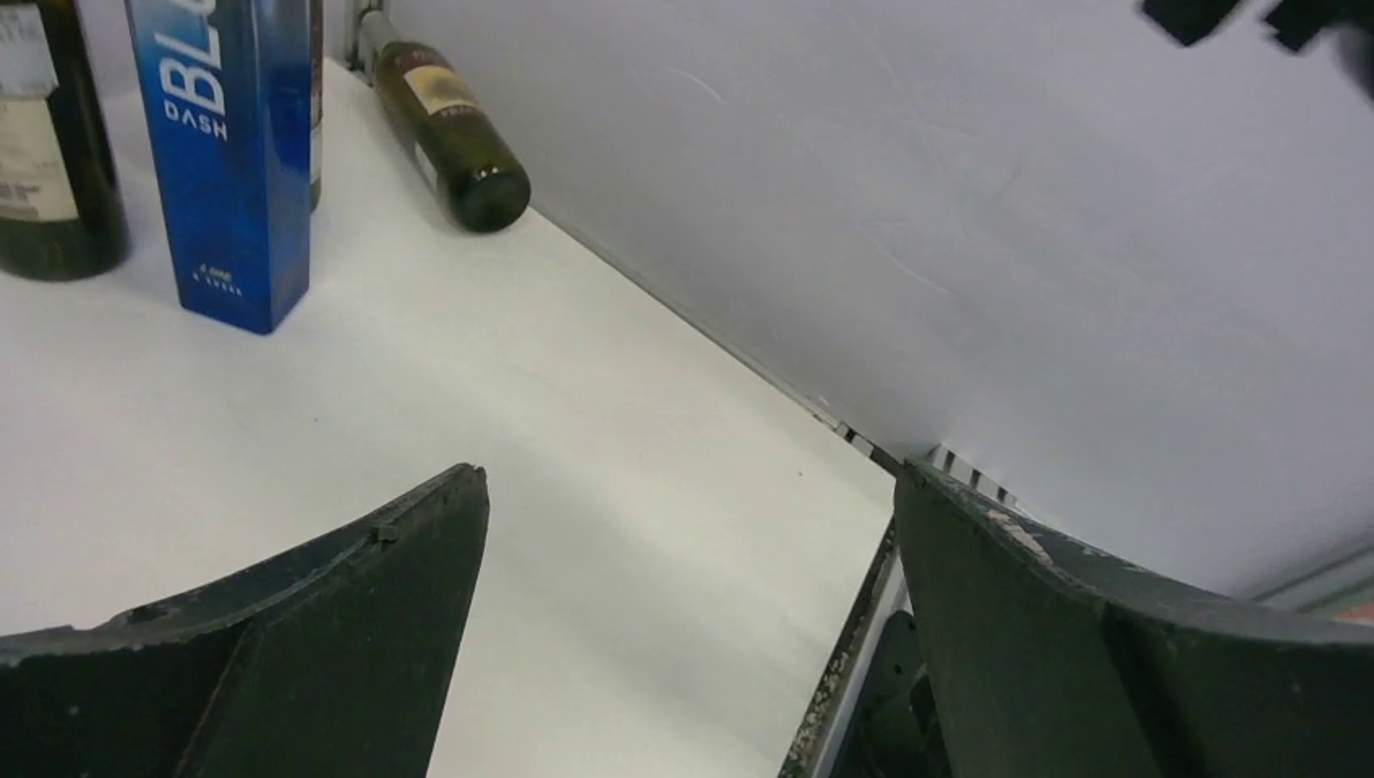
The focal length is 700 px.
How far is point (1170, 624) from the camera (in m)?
0.065
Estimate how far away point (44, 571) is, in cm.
34.1
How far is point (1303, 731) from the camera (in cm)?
5.3
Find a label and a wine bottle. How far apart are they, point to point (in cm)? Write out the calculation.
Label: at (36, 187), depth ≈ 38.8 cm
Wine bottle: at (465, 158), depth ≈ 57.5 cm
Gap across the image ≈ 19.5 cm
Depth gap = 57.5 - 38.8 = 18.7 cm
Total distance = √(gap across the image² + depth gap²) = √(19.5² + 18.7²) = 27.0 cm
